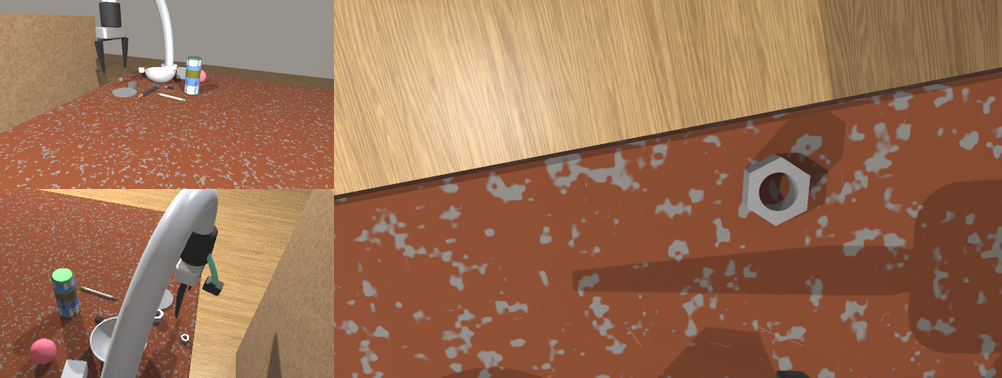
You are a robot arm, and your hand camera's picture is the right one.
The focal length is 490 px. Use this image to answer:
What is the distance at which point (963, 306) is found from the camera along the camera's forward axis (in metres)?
0.174

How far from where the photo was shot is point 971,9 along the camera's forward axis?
3.270ft

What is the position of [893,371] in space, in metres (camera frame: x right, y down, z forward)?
(0.082, 0.066, 0.178)

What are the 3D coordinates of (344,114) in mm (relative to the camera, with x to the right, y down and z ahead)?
(-662, -154, 1007)

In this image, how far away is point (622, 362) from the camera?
17.6 centimetres

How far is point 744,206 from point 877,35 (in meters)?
0.980

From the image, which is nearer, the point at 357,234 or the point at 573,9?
the point at 357,234

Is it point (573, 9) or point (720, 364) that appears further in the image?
point (573, 9)

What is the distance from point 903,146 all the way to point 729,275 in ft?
0.239

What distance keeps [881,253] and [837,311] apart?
25 millimetres

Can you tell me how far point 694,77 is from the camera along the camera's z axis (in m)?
1.009

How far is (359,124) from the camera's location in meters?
1.011

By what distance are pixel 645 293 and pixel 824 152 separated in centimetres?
7.8

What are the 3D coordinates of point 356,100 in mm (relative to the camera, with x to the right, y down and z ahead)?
(-635, -181, 1003)

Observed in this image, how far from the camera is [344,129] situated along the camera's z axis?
101.2cm

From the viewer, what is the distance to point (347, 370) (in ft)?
0.571

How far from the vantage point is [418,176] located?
1032 millimetres

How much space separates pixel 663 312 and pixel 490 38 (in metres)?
0.954

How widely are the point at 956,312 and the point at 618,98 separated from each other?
89.3cm

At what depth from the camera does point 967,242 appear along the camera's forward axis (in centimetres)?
17.1
